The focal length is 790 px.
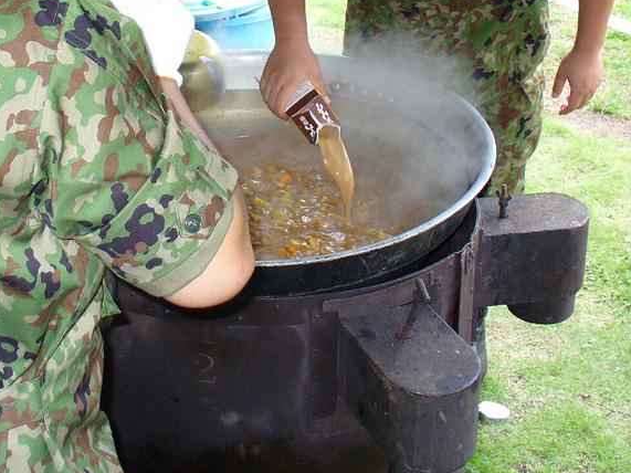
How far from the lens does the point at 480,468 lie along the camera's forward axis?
3233mm

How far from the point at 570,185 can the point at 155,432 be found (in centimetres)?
365

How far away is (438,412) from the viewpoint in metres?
1.83

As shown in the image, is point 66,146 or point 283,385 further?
point 283,385

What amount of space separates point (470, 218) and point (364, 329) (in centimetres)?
61

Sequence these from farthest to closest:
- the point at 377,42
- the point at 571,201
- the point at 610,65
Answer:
the point at 610,65 → the point at 377,42 → the point at 571,201

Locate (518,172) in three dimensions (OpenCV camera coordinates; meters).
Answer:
(0.88, -0.27, 3.40)

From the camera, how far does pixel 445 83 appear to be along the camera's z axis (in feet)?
10.7

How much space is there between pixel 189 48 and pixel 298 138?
0.72m

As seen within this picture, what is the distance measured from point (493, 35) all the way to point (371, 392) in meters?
1.75

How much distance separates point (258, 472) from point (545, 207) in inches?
47.7

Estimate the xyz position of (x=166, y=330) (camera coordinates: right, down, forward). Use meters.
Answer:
(-0.39, 0.25, 2.07)

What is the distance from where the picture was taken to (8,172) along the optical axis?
1.06 m

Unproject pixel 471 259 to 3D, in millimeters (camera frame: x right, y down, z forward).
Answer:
(444, 65, 2248)

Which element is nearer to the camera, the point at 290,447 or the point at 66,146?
the point at 66,146

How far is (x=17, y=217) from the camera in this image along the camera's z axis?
114cm

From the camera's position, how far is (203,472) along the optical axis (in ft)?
7.38

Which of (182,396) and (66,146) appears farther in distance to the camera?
(182,396)

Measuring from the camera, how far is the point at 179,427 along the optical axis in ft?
7.17

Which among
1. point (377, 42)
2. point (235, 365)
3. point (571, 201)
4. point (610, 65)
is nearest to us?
point (235, 365)

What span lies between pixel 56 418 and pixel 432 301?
3.59 ft

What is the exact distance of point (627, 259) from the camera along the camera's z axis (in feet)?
14.3

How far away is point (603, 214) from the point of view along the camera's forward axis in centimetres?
477
